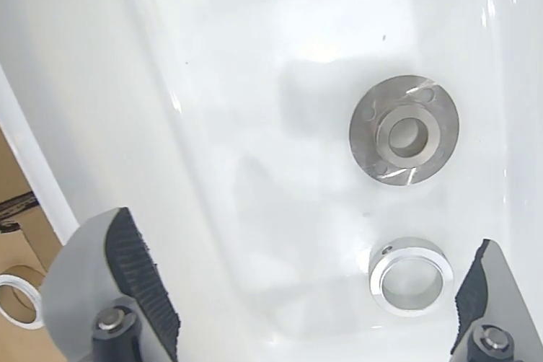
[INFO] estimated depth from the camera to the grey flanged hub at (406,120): 16.4 cm
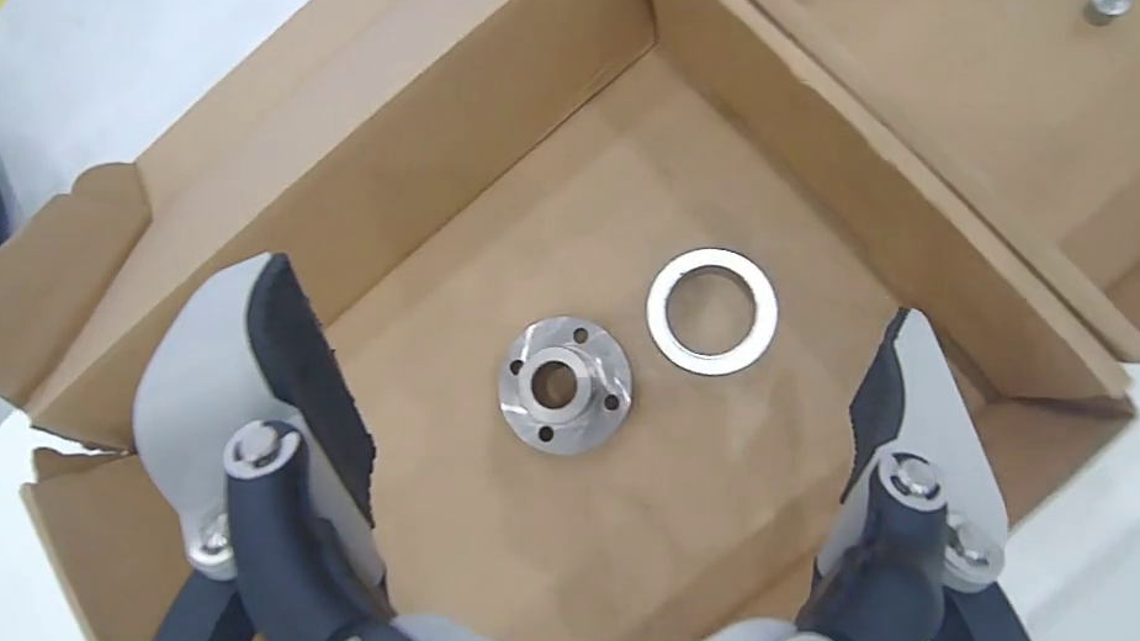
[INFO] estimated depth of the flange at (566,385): 23.7 cm
